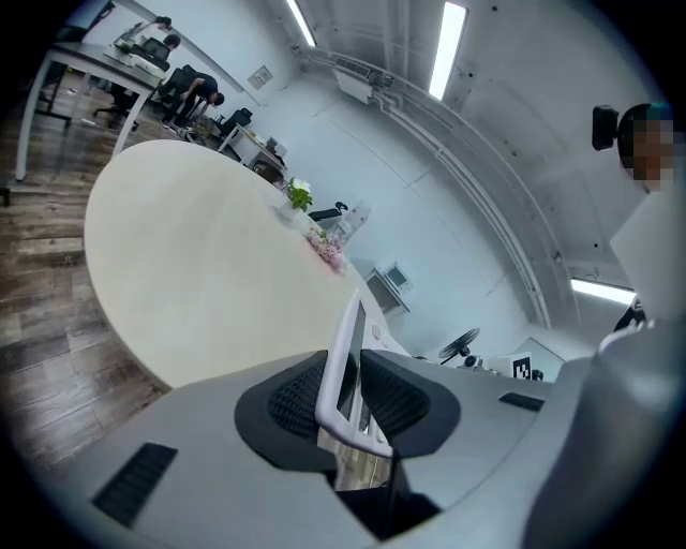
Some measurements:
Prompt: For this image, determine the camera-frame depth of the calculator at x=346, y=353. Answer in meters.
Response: 0.10 m or so.

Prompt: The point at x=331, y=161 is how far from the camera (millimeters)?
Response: The point at x=331, y=161 sits about 2912 mm away.

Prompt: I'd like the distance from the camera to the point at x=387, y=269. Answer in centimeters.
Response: The depth is 239 cm.

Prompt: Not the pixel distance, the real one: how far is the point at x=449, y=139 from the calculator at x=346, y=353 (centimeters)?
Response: It's about 362 cm.

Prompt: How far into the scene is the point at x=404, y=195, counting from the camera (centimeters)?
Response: Approximately 271 cm.

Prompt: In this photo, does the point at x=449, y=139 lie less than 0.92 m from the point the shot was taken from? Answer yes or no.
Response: no

